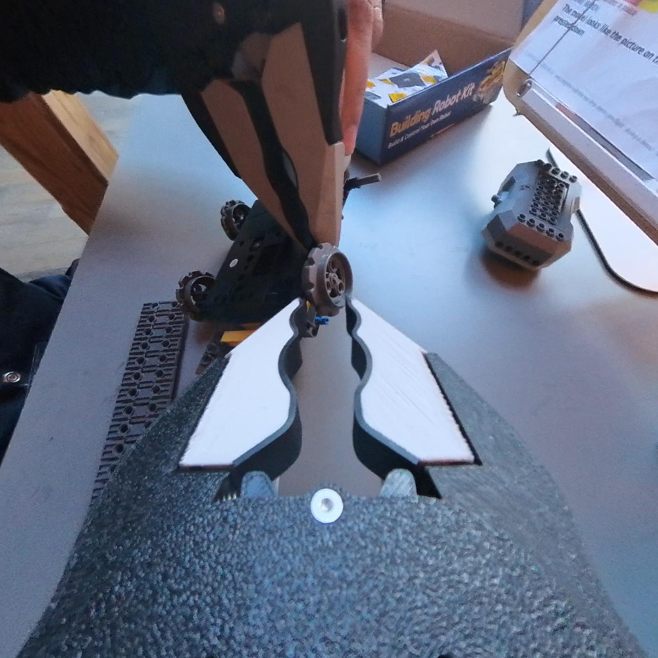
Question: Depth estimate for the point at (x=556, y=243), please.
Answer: Approximately 21.1cm

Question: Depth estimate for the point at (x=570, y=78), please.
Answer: Approximately 22.7cm

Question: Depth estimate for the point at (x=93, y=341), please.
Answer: Approximately 22.2cm

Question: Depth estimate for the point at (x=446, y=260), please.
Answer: Approximately 25.2cm

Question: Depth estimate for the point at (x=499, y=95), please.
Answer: Approximately 39.4cm

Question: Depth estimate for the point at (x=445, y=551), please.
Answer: Approximately 4.6cm

